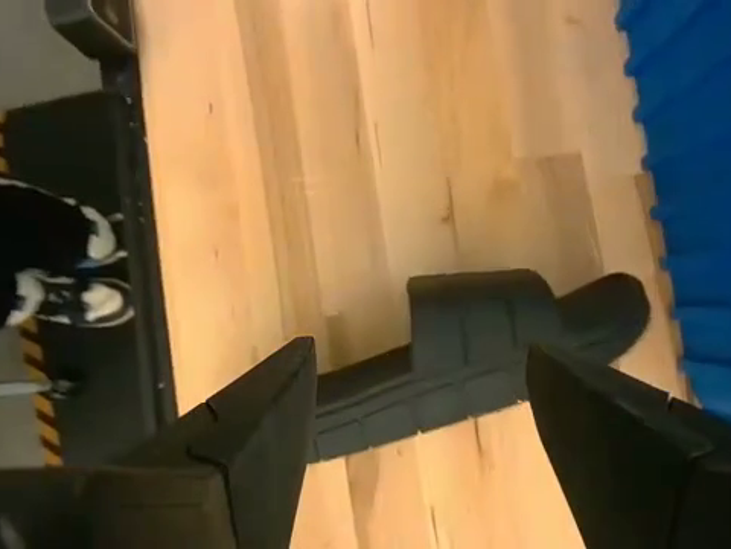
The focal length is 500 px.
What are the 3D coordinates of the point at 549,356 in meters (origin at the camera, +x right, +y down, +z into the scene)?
(0.036, 0.016, 0.095)

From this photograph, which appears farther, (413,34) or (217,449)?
(413,34)

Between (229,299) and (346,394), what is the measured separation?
12.0 centimetres

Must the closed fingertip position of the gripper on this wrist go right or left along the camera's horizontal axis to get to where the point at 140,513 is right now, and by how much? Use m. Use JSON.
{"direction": "left", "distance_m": 0.033}

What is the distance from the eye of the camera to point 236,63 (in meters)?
0.318

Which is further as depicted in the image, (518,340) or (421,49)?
(421,49)

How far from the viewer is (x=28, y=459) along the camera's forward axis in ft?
3.641

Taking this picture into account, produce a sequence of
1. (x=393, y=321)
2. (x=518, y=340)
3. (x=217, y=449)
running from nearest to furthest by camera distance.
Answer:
(x=217, y=449) → (x=518, y=340) → (x=393, y=321)

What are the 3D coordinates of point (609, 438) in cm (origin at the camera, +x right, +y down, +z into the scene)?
(3.8, 2.5, 7.5)

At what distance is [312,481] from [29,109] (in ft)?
4.223

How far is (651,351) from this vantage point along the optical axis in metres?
0.299

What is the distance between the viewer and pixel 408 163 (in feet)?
1.016

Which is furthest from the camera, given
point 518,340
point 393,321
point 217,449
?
point 393,321

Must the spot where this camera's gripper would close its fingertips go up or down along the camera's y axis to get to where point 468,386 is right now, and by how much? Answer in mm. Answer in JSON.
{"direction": "down", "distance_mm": 30}

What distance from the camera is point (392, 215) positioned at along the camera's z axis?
308 mm

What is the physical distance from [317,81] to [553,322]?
0.685 feet

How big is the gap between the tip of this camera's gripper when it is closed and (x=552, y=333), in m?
0.123

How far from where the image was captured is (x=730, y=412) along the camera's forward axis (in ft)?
0.856

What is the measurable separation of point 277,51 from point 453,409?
245 millimetres

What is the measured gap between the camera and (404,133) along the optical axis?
1.020ft

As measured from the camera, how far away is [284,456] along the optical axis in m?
0.078

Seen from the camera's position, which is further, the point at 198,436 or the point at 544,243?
the point at 544,243

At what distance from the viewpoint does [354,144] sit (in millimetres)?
312

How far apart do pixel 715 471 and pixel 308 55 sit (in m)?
0.317

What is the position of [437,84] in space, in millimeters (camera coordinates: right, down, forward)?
(46, -121, 312)

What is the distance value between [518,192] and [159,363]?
0.245 meters

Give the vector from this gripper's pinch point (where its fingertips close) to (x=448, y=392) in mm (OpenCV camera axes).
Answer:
(21, 33, 105)
